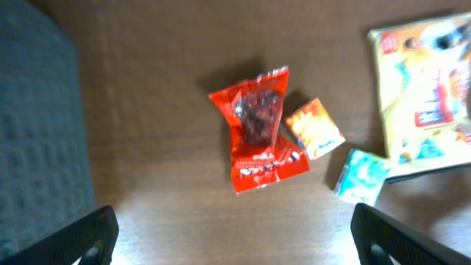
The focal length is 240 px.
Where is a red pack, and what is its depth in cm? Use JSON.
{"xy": [268, 159], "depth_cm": 31.7}
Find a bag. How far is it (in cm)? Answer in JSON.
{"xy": [422, 48], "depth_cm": 31.7}
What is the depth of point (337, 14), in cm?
34.9
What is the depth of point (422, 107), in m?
0.328
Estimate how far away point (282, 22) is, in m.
0.352
